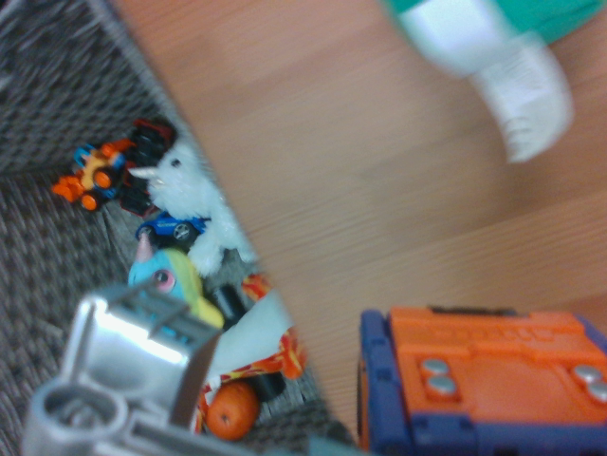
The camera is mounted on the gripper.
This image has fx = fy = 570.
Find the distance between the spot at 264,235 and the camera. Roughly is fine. Approx. 29 cm.
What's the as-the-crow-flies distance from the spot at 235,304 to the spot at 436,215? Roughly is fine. Approx. 59 cm.
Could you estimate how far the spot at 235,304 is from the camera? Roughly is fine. Approx. 82 cm.
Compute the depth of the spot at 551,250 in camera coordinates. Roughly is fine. Approx. 25 cm.
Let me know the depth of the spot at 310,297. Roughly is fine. Approx. 29 cm.
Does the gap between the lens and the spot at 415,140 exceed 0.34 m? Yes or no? No.
